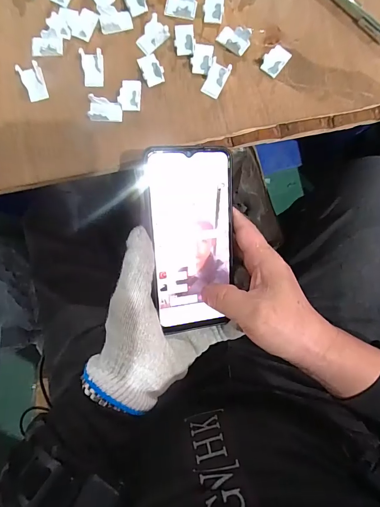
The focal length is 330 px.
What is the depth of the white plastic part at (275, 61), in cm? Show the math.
Opposite edges: (284, 48), (265, 73)
Actual size across the line of sight: about 3.0 cm
Apparent size = sqrt((284 - 265)^2 + (73 - 48)^2) = 31 px
Distance = focal length * actual size / apparent size = 330 * 3.0 / 31 = 31.9 cm
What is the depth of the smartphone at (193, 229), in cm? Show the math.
Opposite edges: (186, 147), (191, 328)
Actual size across the line of sight: about 16.5 cm
Apparent size = sqrt((191 - 186)^2 + (328 - 147)^2) = 181 px
Distance = focal length * actual size / apparent size = 330 * 16.5 / 181 = 30.1 cm
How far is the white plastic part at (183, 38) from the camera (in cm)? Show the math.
Opposite edges: (184, 24), (184, 56)
Actual size across the line of sight: about 3.0 cm
Apparent size = 56 - 24 = 32 px
Distance = focal length * actual size / apparent size = 330 * 3.0 / 32 = 30.9 cm
